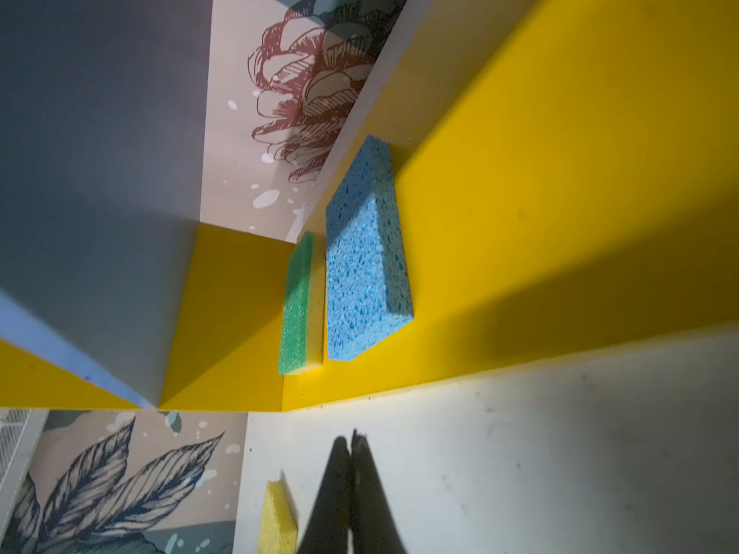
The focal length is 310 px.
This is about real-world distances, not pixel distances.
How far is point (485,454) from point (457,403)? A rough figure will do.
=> ~2 cm.
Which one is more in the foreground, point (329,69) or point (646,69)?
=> Point (646,69).
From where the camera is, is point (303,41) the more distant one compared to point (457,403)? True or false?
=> True.
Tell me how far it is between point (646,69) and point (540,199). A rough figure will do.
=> ~4 cm.
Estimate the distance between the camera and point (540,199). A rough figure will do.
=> ~10 cm.
